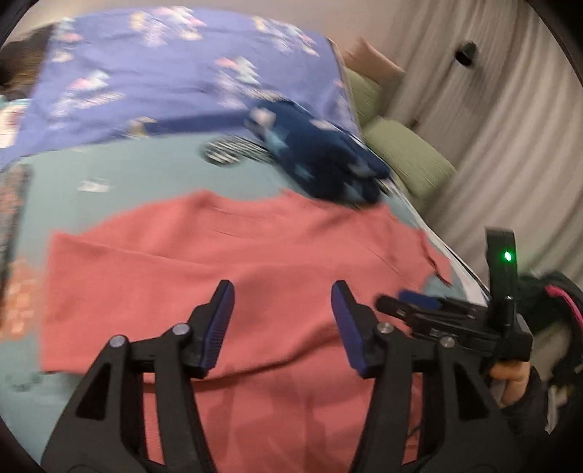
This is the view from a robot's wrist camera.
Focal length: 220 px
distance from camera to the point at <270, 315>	19.4 cm
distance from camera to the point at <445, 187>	95.9 cm
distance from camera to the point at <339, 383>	16.1 cm
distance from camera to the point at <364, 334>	7.8 cm
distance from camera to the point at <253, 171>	34.9 cm
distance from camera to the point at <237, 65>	65.9 cm
